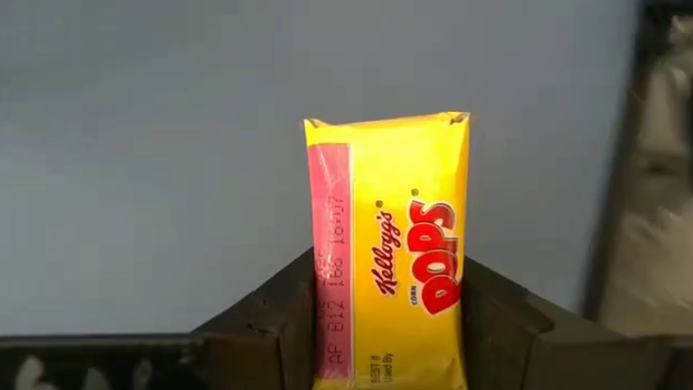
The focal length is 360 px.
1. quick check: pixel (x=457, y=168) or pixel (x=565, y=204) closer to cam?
pixel (x=457, y=168)
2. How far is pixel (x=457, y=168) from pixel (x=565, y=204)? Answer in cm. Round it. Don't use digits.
twenty centimetres
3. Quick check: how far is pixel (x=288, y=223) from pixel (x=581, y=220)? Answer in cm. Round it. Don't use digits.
twenty centimetres
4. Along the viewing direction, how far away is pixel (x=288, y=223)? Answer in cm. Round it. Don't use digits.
twenty-four centimetres
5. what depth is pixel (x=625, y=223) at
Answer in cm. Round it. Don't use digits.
twenty-three centimetres
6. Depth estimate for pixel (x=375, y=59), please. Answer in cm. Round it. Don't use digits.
twenty-five centimetres
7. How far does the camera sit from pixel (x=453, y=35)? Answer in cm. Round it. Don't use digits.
twenty-five centimetres
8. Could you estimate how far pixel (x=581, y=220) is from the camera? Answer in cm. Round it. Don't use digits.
twenty-three centimetres
